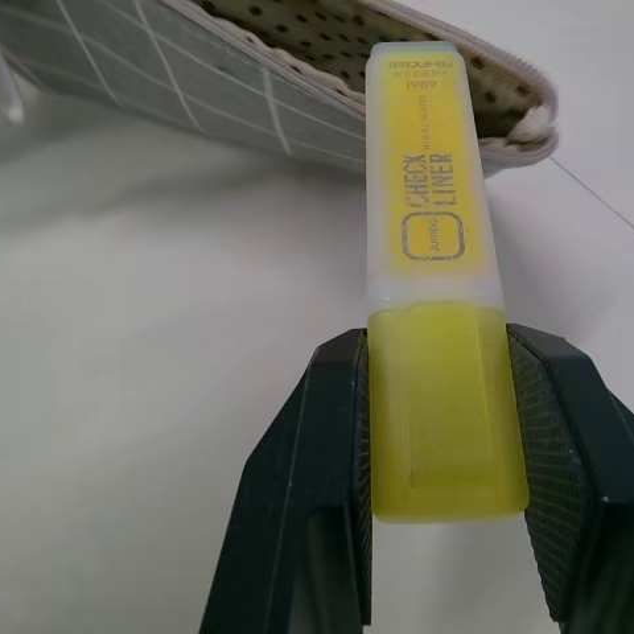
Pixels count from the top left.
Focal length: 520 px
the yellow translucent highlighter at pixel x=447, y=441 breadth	24 millimeters
